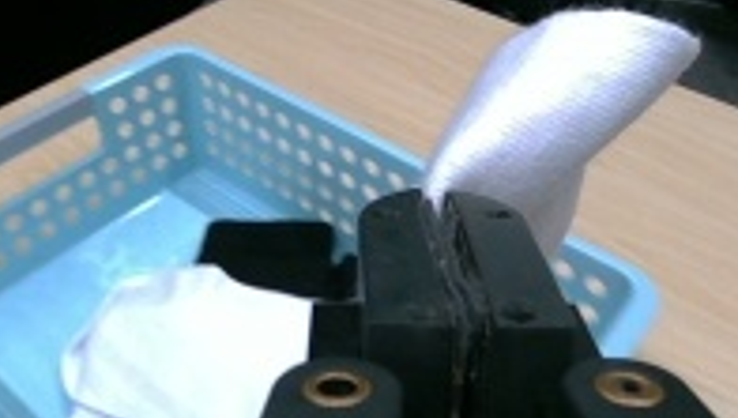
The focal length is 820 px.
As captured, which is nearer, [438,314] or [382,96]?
[438,314]

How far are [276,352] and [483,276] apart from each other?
0.899 feet

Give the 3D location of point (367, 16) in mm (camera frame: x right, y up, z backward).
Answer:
(-2, 151, -645)

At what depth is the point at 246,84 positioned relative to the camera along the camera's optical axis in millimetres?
430

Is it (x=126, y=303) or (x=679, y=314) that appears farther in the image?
(x=679, y=314)

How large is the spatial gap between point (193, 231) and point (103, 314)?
3.50 inches

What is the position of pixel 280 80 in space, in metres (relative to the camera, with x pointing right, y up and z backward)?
(-0.063, 0.091, -0.578)

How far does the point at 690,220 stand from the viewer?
0.471 m

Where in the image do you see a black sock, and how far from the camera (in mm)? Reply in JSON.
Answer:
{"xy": [269, 257], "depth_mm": 421}

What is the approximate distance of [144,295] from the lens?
0.384 metres

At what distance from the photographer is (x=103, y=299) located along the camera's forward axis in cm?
42.2

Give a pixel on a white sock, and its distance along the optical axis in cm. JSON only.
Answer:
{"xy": [175, 363], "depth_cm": 35.4}

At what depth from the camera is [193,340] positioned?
0.358 m

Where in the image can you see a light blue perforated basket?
(32,144)

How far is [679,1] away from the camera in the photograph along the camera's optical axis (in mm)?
1973

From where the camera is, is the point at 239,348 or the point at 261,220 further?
the point at 261,220

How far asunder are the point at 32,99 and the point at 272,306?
297 millimetres

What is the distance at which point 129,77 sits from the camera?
0.434m

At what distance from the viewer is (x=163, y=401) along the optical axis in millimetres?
347

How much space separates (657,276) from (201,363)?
24.3 cm
